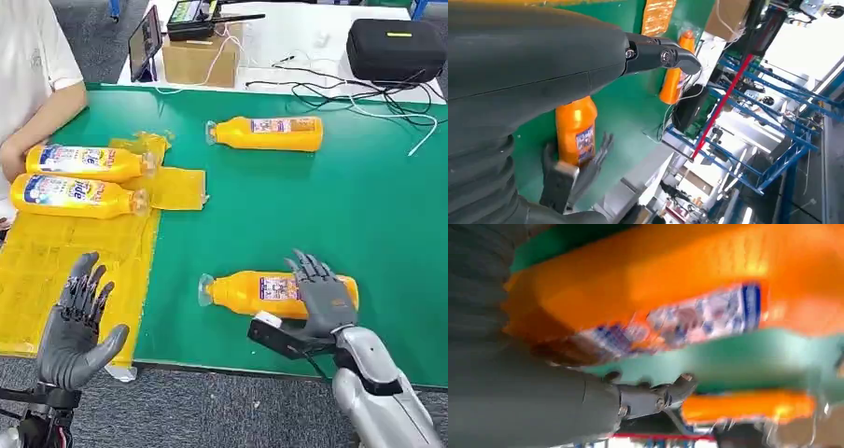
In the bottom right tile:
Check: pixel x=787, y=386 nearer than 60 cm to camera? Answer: Yep.
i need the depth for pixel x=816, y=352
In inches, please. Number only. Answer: 11.4
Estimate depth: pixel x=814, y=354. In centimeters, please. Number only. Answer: 29.2
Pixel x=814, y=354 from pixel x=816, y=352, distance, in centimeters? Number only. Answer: 0.3
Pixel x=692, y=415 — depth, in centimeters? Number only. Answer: 48.9
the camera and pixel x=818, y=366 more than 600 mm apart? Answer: Nope.
